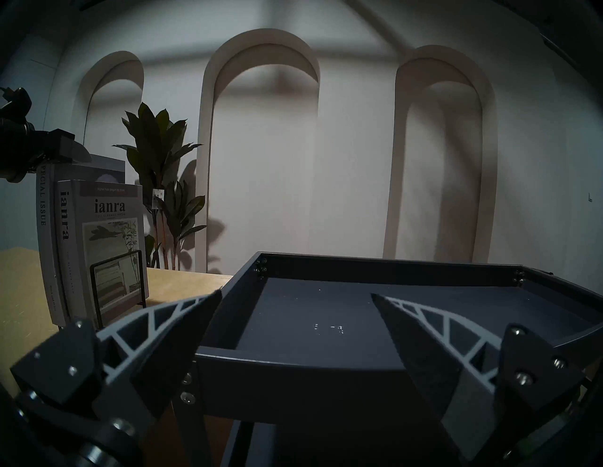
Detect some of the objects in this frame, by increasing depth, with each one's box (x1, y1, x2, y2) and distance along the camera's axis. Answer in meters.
- dark gray metal cart: [173, 253, 603, 466]; 0.256 m
- gray book: [55, 180, 148, 329]; 0.300 m
- green potted plant: [114, 103, 201, 269]; 1.267 m
- green potted plant: [158, 180, 206, 270]; 1.486 m

